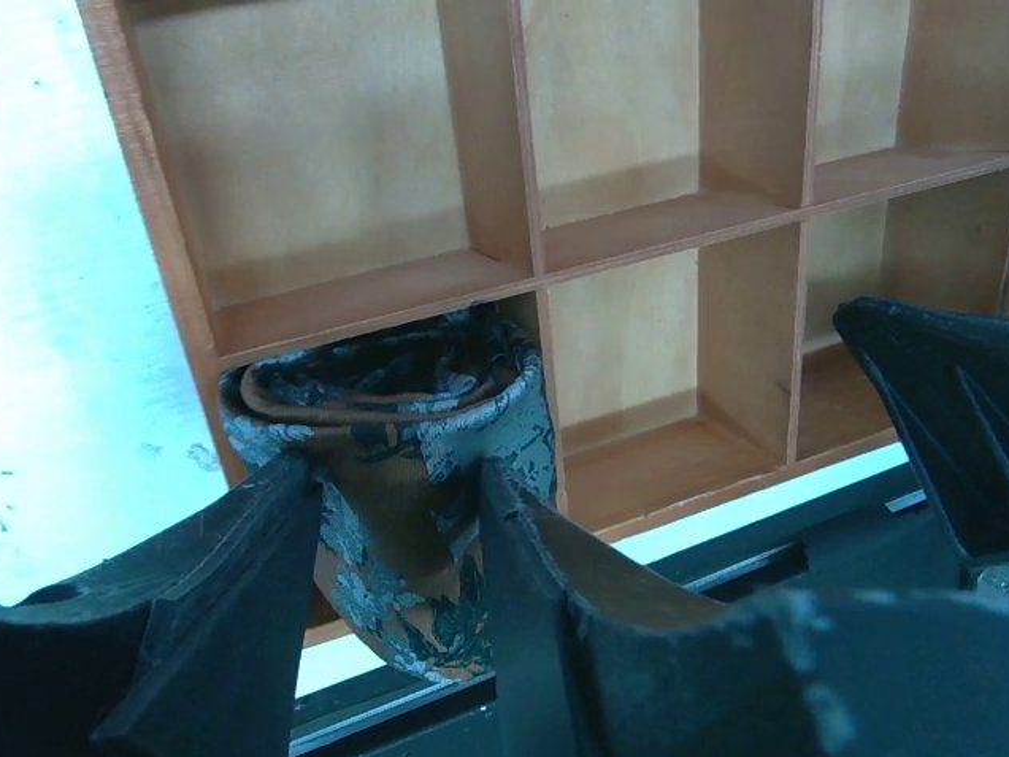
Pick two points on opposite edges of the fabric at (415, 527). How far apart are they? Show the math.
Physical size ≈ 8.7 cm
Edges: (368, 336), (454, 679)
Apparent size = √((454 - 368)² + (679 - 336)²) = 354 px
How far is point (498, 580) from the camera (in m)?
0.116
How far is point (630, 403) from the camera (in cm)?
25.7
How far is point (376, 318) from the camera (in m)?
0.168
